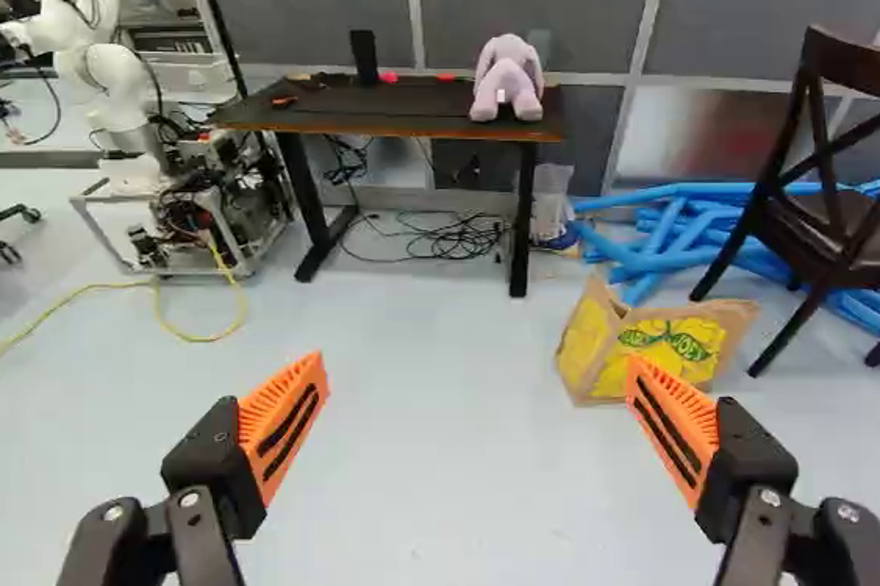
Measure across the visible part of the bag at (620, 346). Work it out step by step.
Actual size ~ 47.8 cm
Edges: (561, 337), (728, 363)
Size in pixels = sqrt((728 - 561)**2 + (363 - 337)**2) = 169 px
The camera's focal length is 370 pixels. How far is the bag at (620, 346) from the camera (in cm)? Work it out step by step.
Depth = focal length * actual size / size in pixels = 370 * 47.8 / 169 = 104.7 cm
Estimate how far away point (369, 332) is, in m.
1.33
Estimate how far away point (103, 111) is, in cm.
109.2
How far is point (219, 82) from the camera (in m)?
1.35
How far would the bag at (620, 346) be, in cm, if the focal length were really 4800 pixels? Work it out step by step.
Depth = focal length * actual size / size in pixels = 4800 * 47.8 / 169 = 1357.6 cm
